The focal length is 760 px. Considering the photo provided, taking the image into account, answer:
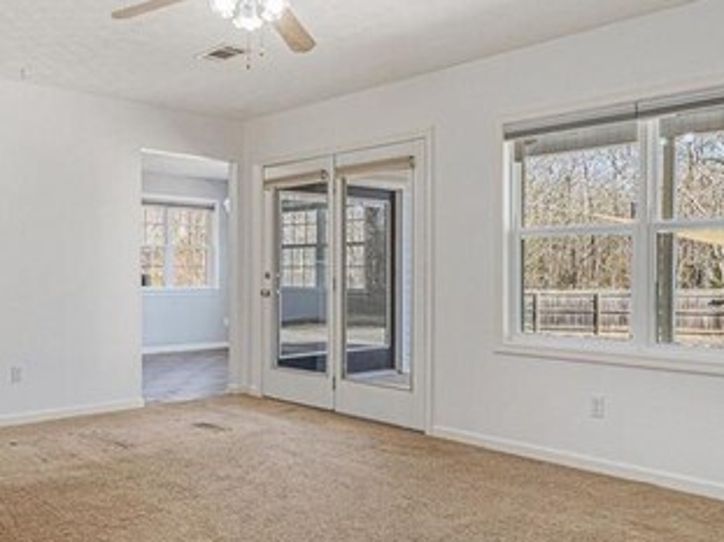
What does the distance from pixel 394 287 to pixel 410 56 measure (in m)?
1.74

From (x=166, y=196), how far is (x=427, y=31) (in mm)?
6433

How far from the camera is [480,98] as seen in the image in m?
5.09

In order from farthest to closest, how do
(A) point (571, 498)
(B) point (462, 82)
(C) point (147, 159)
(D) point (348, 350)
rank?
1. (C) point (147, 159)
2. (D) point (348, 350)
3. (B) point (462, 82)
4. (A) point (571, 498)

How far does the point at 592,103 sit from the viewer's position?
4526mm

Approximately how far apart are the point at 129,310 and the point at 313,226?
1670 mm

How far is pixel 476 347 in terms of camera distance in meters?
5.08

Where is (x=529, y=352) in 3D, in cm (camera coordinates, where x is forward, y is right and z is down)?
(480, 102, 51)

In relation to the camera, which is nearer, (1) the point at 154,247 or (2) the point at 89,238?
(2) the point at 89,238

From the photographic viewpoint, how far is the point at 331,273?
20.4ft

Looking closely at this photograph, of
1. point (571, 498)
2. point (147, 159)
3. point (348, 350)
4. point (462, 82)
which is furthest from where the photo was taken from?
point (147, 159)

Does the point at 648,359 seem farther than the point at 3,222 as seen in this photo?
No

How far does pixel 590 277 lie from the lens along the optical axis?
4.72 m

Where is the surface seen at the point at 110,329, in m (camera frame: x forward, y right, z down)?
(5.96, -2.02, 0.47)

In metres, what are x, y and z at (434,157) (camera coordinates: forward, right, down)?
(5.35, 0.48, -0.78)

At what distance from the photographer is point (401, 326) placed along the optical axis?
580cm

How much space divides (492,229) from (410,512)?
6.83ft

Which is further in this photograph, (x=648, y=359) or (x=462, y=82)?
(x=462, y=82)

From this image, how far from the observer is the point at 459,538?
3.25 metres

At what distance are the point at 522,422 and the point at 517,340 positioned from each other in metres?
0.51

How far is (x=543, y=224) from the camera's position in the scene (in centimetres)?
492

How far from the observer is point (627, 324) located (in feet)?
14.9

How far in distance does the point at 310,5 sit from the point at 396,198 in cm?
208
